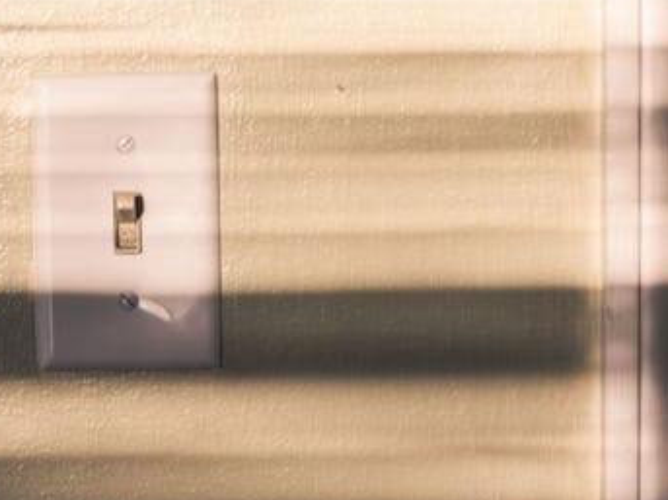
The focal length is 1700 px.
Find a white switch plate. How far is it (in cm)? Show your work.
Position in the image: (82, 222)
Opposite edges: (125, 78), (129, 366)
Size in pixels = √((129 − 125)² + (366 − 78)²) = 288 px
True size ≈ 11.2 cm
Distance from the camera = focal length × true size ÷ size in pixels = 1700 × 11.2 ÷ 288 = 66.1 cm
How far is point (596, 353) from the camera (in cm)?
67.5
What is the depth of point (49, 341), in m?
0.665
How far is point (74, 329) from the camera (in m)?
0.664
